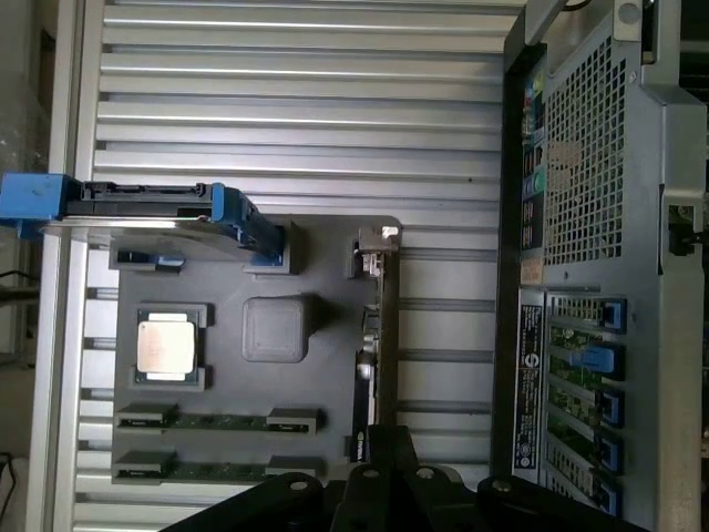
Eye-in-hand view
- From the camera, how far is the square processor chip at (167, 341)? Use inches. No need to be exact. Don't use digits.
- thirteen inches
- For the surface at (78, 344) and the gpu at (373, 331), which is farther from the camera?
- the surface at (78, 344)
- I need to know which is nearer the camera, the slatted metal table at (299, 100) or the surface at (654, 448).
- the surface at (654, 448)
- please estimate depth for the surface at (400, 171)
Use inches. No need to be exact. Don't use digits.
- fourteen inches
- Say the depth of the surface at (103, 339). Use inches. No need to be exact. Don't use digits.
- fourteen inches
